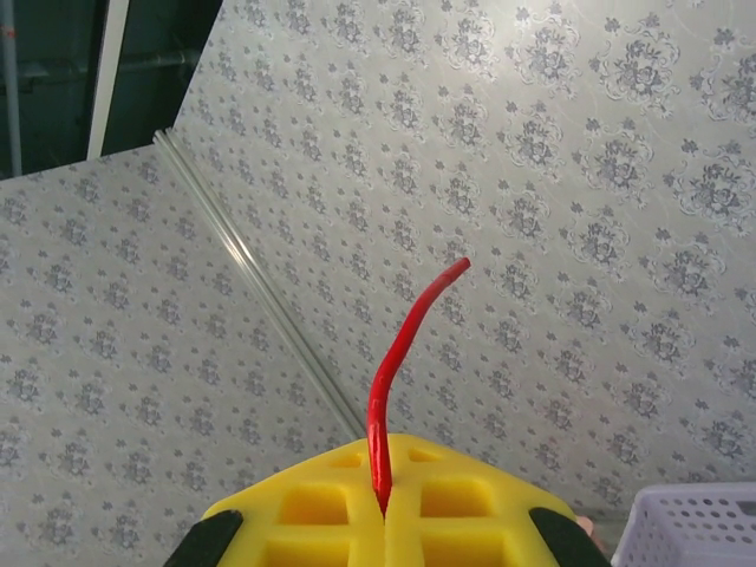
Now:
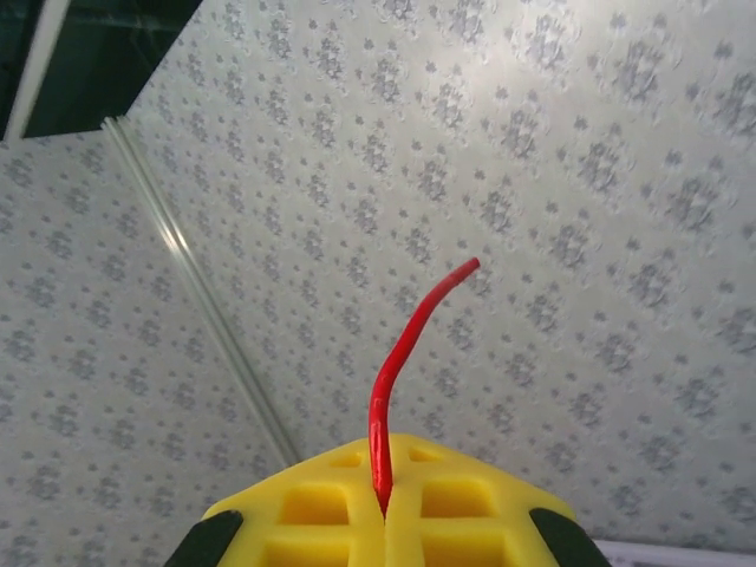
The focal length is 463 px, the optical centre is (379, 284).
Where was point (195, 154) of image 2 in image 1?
[238, 150]
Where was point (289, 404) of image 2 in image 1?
[356, 384]
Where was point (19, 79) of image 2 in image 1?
[89, 128]
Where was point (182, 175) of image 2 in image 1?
[228, 172]
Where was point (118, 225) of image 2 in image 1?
[177, 228]
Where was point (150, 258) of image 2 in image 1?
[209, 256]
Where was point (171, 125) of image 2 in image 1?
[213, 127]
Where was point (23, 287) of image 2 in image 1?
[101, 292]
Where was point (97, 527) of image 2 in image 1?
[188, 508]
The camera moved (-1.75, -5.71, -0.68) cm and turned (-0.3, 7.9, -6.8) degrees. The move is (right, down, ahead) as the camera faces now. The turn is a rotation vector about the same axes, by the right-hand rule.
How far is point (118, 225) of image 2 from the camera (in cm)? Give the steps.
Same point in image 1: (177, 228)
Lens distortion: small
Without the rotation = (177, 228) rotated by (0.3, -7.9, 6.8) degrees = (105, 192)
Disparity in y = 192 - 225 = -33 px
Pixels from centre = 192 - 284 = -92 px
Depth = (focal length × move down - pixels from centre × move ahead) / disparity = (463 × (-5.71) - (-92) × (-0.68)) / (-33) = (-2643.73 - 62.56) / (-33) = -2706.29 / (-33) = 82.0 cm
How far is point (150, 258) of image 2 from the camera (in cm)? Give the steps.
Same point in image 1: (209, 256)
Lens distortion: small
Without the rotation = (209, 256) rotated by (0.3, -7.9, 6.8) degrees = (137, 227)
Disparity in y = 227 - 258 = -31 px
Pixels from centre = 227 - 284 = -57 px
Depth = (focal length × move down - pixels from centre × move ahead) / disparity = (463 × (-5.71) - (-57) × (-0.68)) / (-31) = (-2643.73 - 38.76) / (-31) = -2682.49 / (-31) = 86.5 cm
